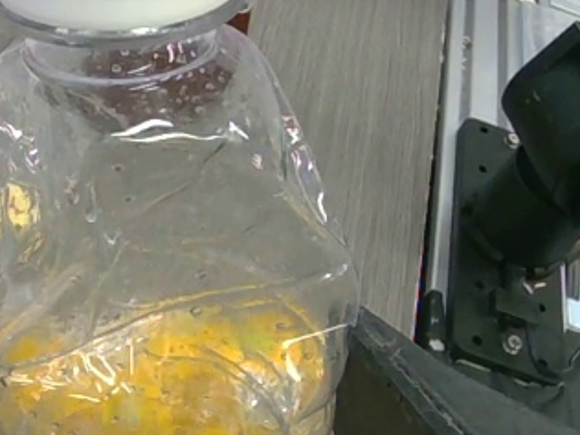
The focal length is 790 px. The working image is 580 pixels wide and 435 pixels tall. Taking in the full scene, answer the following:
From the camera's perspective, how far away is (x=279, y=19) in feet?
2.006

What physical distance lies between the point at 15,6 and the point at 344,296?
0.068m

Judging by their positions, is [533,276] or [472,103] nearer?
[533,276]

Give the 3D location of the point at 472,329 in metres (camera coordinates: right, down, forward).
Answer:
(0.102, 0.064, 0.475)

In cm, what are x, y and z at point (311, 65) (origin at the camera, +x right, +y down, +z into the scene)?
(1.3, -11.2, 59.1)

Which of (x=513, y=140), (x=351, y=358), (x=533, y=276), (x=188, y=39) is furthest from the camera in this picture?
(x=513, y=140)

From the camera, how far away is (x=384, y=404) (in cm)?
10.9

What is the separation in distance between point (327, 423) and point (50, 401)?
4.8 cm

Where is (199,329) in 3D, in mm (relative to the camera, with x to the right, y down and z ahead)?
(-13, 15, 109)

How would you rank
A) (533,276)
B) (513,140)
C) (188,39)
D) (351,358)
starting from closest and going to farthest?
(188,39)
(351,358)
(533,276)
(513,140)

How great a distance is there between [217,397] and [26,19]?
5.8 cm

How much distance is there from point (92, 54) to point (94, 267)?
0.091 ft

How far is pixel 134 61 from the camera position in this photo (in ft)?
0.305

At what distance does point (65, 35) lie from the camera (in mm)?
89

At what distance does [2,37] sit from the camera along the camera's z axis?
19.81 inches

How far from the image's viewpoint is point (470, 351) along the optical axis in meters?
0.466

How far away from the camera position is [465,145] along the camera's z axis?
0.568 m

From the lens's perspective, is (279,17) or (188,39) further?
(279,17)

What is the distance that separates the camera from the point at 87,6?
0.282 feet

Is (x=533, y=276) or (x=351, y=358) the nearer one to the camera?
(x=351, y=358)

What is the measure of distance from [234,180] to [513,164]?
408mm

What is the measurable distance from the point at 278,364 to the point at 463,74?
55.1 centimetres

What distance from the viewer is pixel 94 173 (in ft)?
0.321
